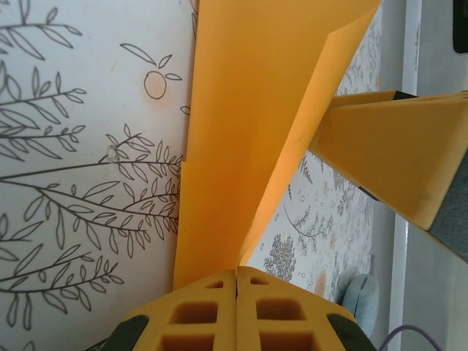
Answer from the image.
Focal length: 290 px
**left or right of the jaws: the orange paper sheet @ <273, 58>**
right

**The orange paper sheet @ <273, 58> relative to the end effector axis, up/down, as seen from the wrist camera in mm? Digits only. Count up as positive.**
+67

**What is the remaining forward travel for the fingers to reach the orange paper sheet @ <273, 58> in mm? Digits only.**
19

